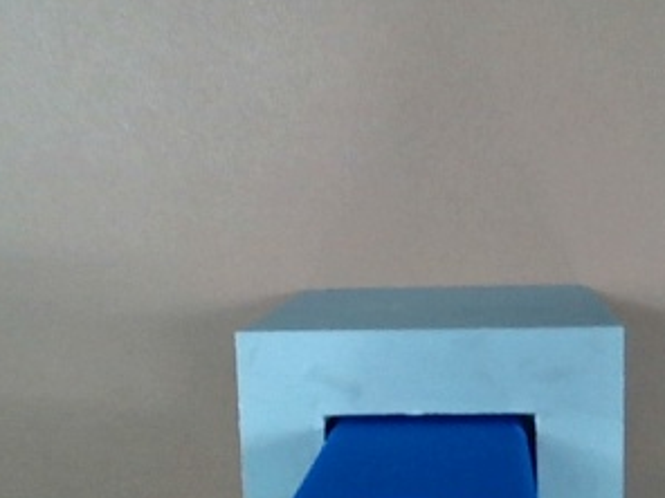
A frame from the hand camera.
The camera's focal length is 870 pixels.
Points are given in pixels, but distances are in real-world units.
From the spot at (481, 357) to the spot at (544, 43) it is 11.3 centimetres.
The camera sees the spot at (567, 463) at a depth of 19.8 centimetres.
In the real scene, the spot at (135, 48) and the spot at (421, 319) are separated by 13.5 centimetres, point to point.
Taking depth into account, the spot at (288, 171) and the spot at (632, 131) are 10.8 centimetres apart.
